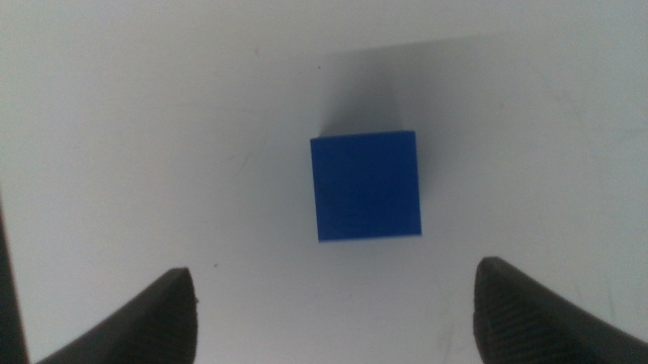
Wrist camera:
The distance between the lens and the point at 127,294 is 26.4 cm.
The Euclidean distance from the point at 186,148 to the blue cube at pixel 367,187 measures 10.9 cm.
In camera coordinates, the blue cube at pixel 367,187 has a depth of 19.9 cm.
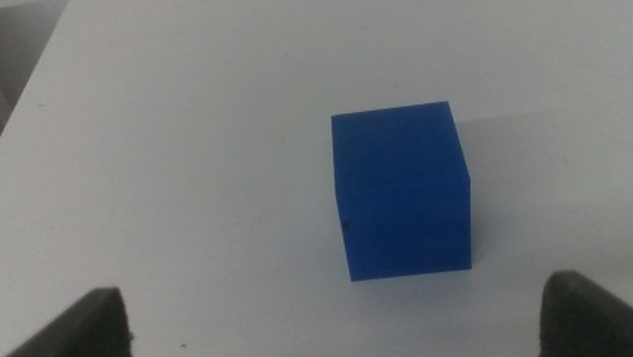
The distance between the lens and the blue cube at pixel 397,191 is 23.2 cm.
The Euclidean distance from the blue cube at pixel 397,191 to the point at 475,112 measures 12.4 cm.
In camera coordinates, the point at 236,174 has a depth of 33.0 cm.
